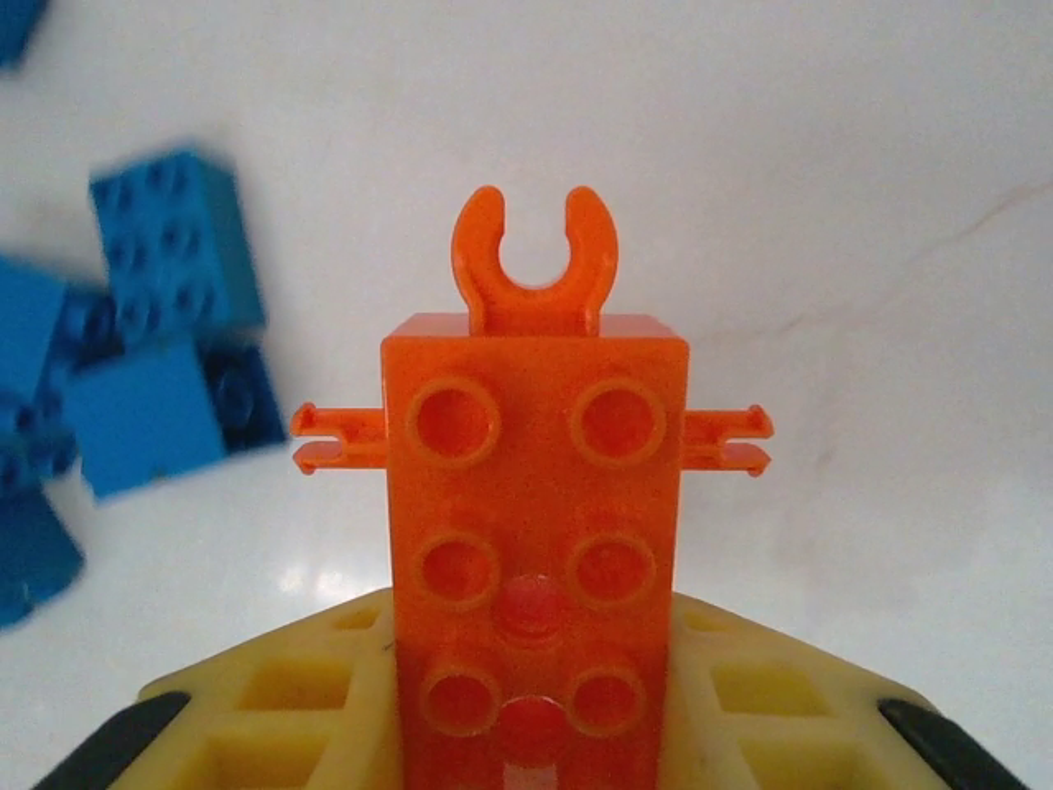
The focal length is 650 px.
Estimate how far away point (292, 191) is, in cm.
18.1
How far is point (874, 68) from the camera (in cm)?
15.7
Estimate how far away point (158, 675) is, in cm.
19.6
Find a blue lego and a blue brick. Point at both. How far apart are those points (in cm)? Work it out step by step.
Blue lego: pixel (166, 410), depth ~ 15.6 cm
Blue brick: pixel (166, 209), depth ~ 16.7 cm
Difference in the image plane ~ 5.2 cm
Depth difference = 16.7 - 15.6 = 1.1 cm
Straight-line distance = sqrt(difference in the image plane**2 + depth difference**2) = sqrt(5.2**2 + 1.1**2) = 5.3 cm
